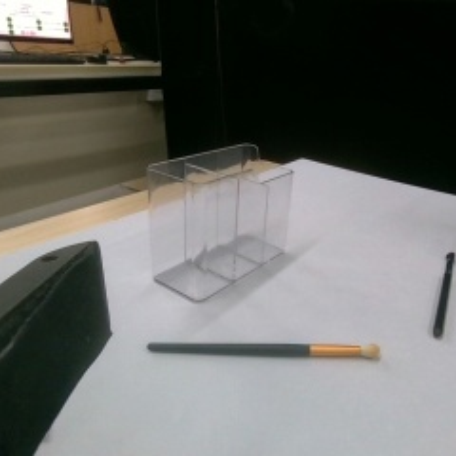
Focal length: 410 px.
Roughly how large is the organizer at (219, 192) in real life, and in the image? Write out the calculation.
Real span ≈ 12.5 cm
Edges: (217, 150), (226, 285)
Apparent span = √((226 − 217)² + (285 − 150)²) = 135 px
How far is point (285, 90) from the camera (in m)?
1.12
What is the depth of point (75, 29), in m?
1.74
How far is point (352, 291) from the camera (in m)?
0.36
